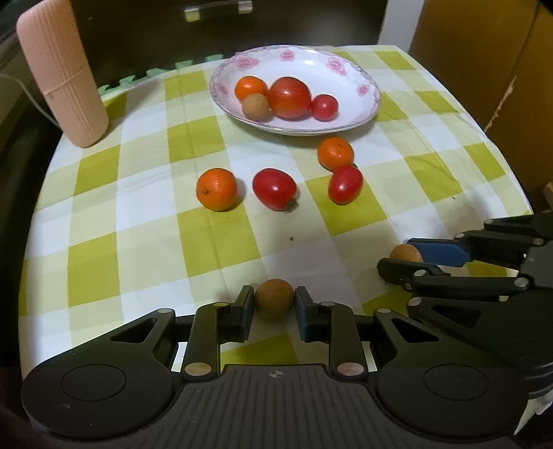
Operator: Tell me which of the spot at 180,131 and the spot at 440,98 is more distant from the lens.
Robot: the spot at 440,98
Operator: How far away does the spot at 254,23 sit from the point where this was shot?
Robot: 28.8 centimetres
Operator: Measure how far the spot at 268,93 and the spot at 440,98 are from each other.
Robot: 27.9 centimetres
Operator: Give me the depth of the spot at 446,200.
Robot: 21.9 centimetres
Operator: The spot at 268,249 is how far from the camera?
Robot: 19.2 centimetres
